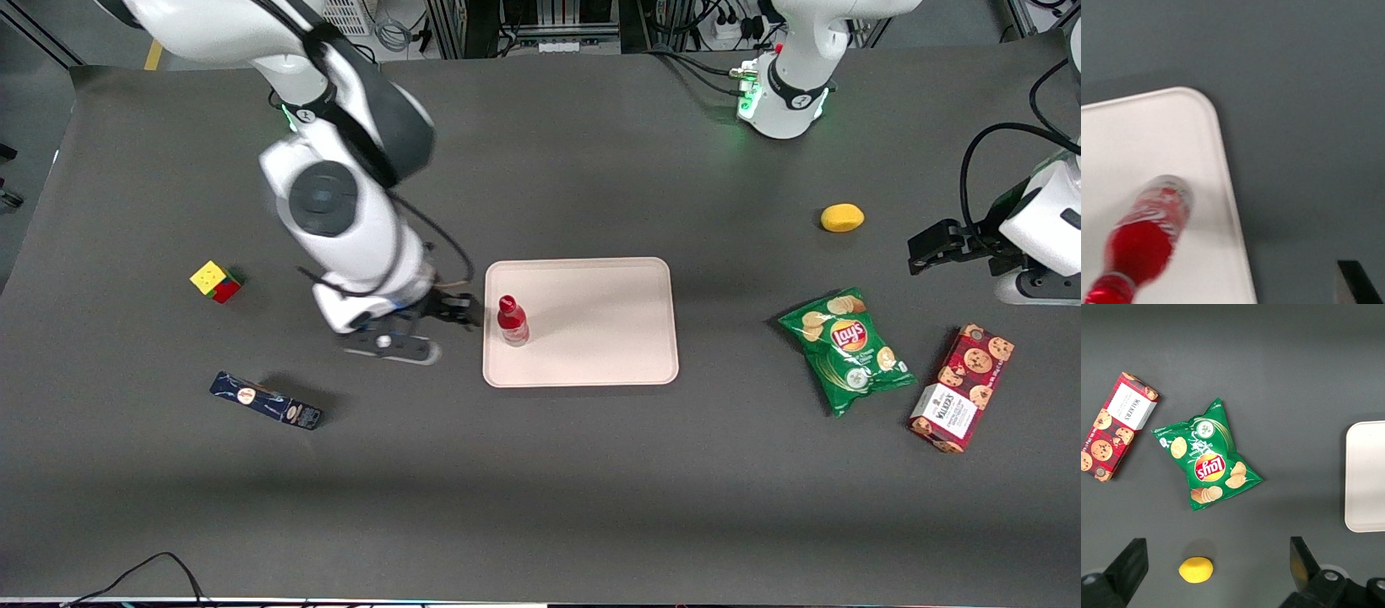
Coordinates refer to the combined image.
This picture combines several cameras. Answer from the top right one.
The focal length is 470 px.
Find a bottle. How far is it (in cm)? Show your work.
Position in the image: (1141, 247)
Opposite edges: (1108, 239), (1167, 265)
Size in the image = √((1167 - 1108)² + (265 - 239)²) = 64 px
Physical size ≈ 4.6 cm
Depth = focal length · physical size / size in the image = 470 · 4.6 / 64 = 33.8 cm
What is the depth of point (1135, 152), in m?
0.452
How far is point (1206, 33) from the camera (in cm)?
43.2
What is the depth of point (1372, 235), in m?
0.453
